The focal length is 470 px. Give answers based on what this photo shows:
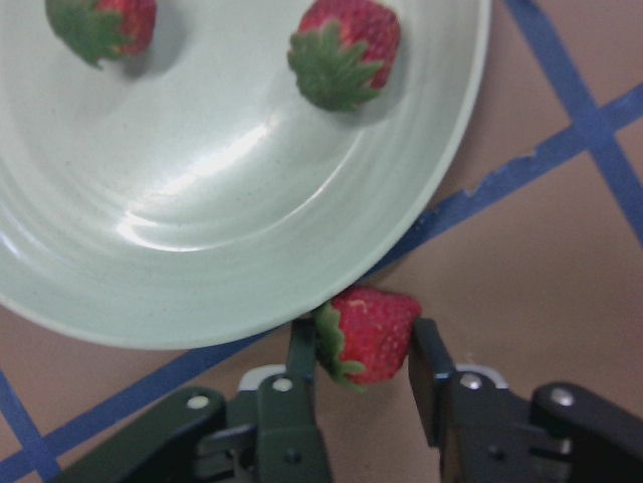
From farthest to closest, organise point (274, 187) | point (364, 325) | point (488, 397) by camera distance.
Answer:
point (274, 187)
point (364, 325)
point (488, 397)

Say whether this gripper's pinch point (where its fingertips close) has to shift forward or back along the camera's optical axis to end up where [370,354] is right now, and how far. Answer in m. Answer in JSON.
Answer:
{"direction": "back", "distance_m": 0.020}

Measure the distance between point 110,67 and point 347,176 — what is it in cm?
9.2

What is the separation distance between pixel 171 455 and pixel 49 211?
4.39 inches

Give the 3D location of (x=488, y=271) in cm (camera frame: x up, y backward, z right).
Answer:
(-1.1, -16.3, 5.5)

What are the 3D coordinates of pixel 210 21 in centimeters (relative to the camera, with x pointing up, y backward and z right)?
(7.5, -16.2, -4.1)

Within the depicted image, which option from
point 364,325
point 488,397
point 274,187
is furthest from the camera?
point 274,187

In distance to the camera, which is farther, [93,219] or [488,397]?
[93,219]

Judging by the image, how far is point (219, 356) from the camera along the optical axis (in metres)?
0.173

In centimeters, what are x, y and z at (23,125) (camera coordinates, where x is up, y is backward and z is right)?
(4.1, -16.7, -10.9)

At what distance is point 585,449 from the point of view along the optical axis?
9.4 centimetres

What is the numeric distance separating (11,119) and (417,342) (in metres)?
0.160

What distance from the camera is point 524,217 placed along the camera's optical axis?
161 millimetres

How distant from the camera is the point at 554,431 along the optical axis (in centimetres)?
10.1

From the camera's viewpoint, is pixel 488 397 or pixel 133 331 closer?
pixel 488 397

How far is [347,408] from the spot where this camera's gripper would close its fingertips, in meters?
0.025

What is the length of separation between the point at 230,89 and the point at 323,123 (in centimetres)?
3.4

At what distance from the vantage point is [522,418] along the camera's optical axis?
4.23 inches

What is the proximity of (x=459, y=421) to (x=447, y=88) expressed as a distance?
0.096 m

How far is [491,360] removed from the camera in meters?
0.164

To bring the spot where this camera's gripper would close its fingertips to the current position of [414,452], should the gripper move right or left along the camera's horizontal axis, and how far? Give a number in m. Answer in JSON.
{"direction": "right", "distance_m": 0.019}

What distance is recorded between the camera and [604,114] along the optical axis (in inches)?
6.18

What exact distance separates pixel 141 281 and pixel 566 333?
0.480 ft

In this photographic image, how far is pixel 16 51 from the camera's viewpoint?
6.53 inches

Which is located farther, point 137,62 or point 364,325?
point 137,62

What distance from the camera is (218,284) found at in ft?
0.513

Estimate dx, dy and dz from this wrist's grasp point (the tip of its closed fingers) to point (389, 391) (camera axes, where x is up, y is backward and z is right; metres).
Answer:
(-0.015, -0.008, 0.010)
